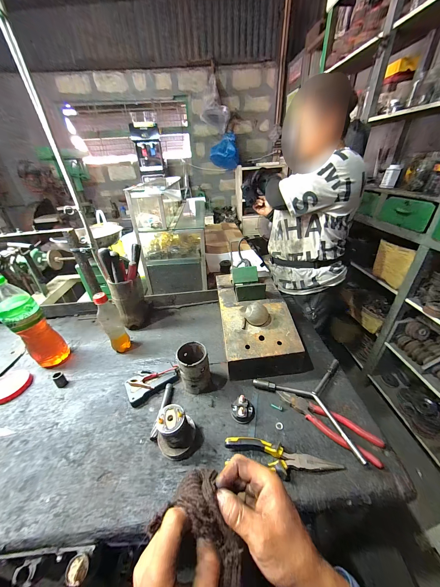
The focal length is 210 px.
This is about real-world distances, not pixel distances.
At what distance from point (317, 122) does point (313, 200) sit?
36.6cm

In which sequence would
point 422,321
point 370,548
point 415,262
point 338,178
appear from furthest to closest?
point 422,321 > point 415,262 > point 338,178 > point 370,548

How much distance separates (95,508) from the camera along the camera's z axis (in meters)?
0.347

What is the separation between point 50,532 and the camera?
1.083 ft

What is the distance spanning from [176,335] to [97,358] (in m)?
0.235

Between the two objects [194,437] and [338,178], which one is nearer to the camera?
[194,437]

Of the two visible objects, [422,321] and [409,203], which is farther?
[422,321]

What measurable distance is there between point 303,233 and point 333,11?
6.005ft

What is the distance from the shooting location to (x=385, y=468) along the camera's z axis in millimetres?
362

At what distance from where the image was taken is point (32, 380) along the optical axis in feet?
1.878

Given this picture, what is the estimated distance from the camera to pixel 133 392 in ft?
1.631

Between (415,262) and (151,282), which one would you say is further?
(415,262)

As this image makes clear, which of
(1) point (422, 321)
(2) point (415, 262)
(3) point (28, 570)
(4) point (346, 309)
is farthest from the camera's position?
(4) point (346, 309)

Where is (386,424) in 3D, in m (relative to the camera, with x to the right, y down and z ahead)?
(1.016, 0.801, 1.297)

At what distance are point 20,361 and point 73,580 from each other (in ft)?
1.866

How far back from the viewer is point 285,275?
98.8 cm

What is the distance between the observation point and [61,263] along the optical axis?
113.8 centimetres

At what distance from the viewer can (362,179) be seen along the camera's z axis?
2.460 feet

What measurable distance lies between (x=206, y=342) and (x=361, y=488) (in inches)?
17.16

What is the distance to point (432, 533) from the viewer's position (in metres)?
0.782

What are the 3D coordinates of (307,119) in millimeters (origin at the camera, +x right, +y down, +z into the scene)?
(357, -709, 863)

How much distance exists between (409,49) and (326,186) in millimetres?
1179

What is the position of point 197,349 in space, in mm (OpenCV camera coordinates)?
(-53, 132, 501)
